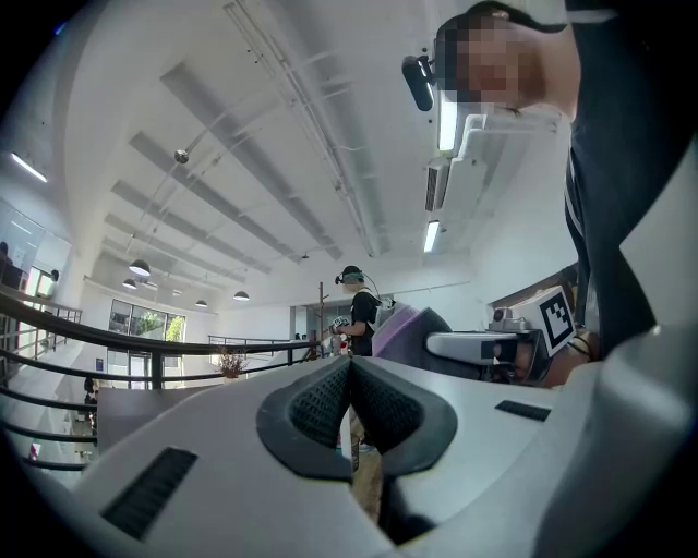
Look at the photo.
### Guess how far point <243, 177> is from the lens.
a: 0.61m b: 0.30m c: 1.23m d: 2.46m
d

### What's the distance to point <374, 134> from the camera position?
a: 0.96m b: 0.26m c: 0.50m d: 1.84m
d

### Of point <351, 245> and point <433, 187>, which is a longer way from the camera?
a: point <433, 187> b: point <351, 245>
b

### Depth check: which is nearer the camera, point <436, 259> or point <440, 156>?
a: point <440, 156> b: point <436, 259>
a

